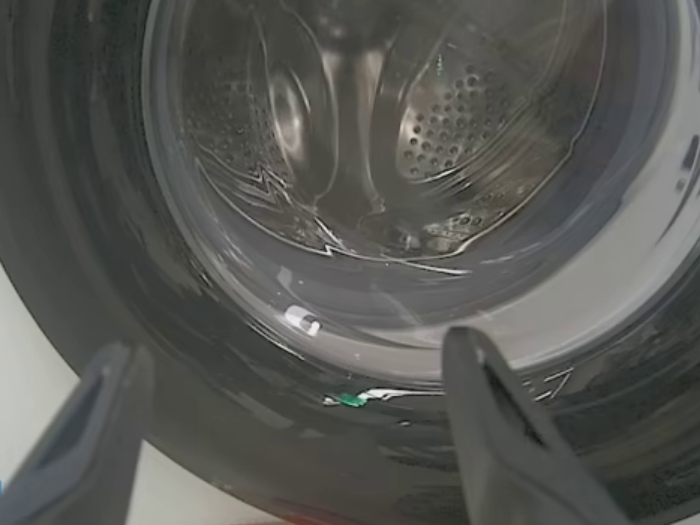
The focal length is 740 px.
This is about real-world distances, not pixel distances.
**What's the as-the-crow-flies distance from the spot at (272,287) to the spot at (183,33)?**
16.0 cm.

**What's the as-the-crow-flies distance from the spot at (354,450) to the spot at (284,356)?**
6.9 cm.

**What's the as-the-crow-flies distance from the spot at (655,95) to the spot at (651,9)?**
5.1 cm.

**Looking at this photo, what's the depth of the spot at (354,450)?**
43.8 cm.

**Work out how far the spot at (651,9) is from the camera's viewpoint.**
39.2 cm.

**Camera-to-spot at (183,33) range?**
37.8 cm.

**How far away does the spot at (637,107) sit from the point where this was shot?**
42.7 cm.

